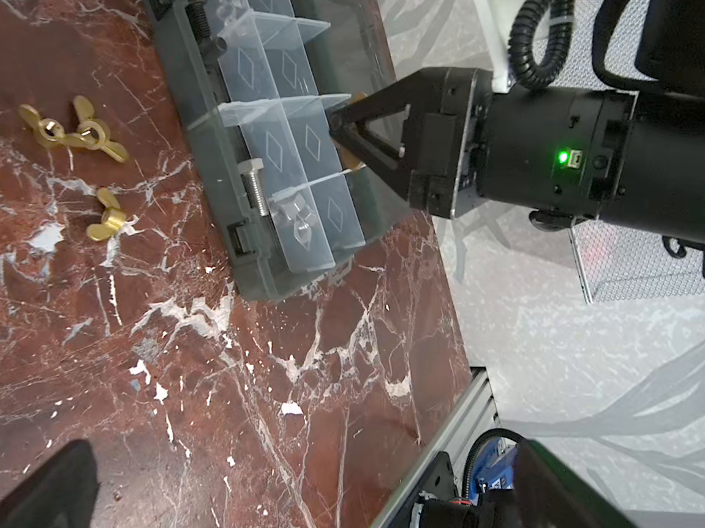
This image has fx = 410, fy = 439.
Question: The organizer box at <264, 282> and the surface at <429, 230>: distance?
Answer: 41.4 centimetres.

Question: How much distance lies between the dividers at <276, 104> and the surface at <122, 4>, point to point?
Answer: 14.1 centimetres.

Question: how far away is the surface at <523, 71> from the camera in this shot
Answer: 19.3 centimetres.

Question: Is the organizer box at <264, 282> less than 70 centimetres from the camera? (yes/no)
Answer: Yes.

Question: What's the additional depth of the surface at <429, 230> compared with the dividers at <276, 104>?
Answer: 34.0 centimetres.

